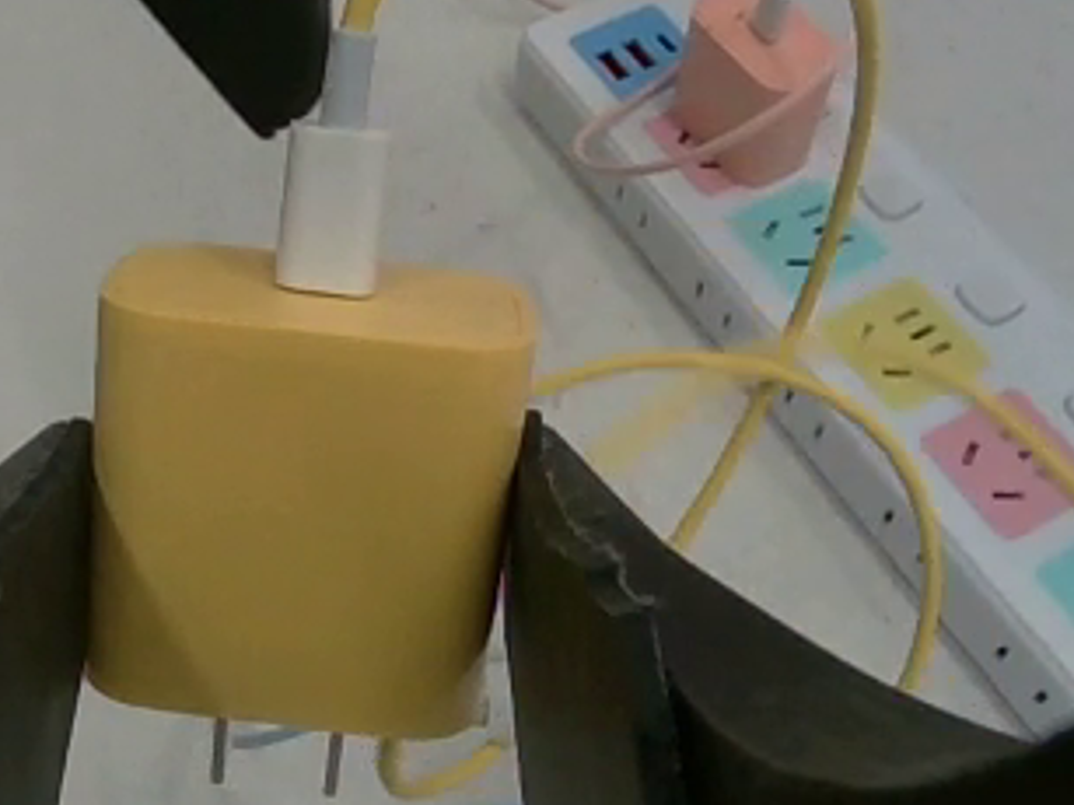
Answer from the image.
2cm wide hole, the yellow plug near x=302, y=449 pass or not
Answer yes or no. no
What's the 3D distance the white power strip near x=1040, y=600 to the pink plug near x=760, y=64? 15.4cm
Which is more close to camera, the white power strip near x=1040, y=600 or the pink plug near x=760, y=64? the white power strip
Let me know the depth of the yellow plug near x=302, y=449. 12.7cm
